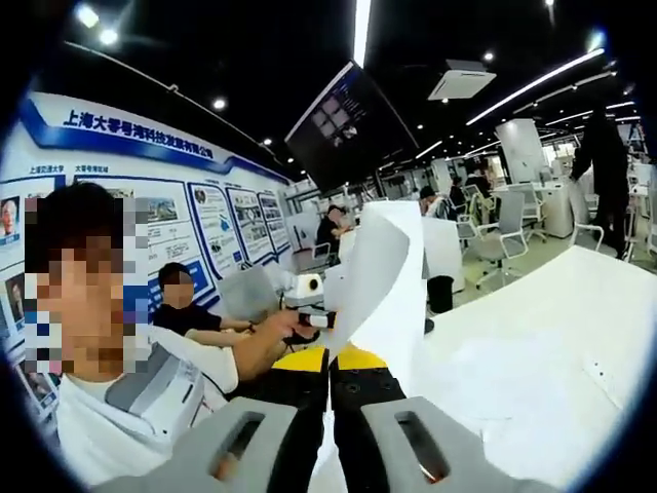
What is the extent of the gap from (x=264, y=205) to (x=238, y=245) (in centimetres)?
138.3

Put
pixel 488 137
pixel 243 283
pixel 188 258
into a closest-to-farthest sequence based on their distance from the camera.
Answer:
pixel 188 258 → pixel 243 283 → pixel 488 137

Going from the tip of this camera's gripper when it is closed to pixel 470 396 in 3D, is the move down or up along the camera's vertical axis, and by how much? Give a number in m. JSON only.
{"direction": "down", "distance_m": 0.226}

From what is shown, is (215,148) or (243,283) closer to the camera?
(243,283)

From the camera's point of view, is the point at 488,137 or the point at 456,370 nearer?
the point at 456,370

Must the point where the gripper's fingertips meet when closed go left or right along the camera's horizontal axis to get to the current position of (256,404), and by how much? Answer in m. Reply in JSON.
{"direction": "left", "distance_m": 0.034}

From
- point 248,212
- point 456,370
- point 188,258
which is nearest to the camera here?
point 456,370

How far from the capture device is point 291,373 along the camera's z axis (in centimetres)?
7.3

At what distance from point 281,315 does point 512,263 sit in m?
2.80

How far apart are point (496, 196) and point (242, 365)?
4139mm

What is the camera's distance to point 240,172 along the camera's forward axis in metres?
2.99

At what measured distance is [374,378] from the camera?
7.6cm

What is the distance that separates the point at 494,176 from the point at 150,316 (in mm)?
6118

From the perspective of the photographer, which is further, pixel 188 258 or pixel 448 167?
pixel 448 167

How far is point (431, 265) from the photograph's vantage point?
6.348 ft

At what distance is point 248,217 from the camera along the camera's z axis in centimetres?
295.6

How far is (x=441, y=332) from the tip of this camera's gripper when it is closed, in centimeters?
51.4

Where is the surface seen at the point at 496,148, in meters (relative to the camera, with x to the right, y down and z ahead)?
(4.245, -2.552, 3.799)

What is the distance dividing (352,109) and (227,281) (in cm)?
169.2

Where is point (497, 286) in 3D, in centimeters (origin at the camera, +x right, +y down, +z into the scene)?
(176.5, 38.8, 173.5)

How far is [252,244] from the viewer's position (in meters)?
2.83

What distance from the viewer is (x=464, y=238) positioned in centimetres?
243.2

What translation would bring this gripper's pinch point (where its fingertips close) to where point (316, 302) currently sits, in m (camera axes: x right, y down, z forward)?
(-0.035, 0.051, 0.293)

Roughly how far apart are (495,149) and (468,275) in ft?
13.57

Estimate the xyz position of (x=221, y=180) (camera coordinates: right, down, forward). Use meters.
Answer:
(-1.346, -0.861, 2.371)

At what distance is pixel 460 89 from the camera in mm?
2089

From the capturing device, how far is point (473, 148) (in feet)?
13.95
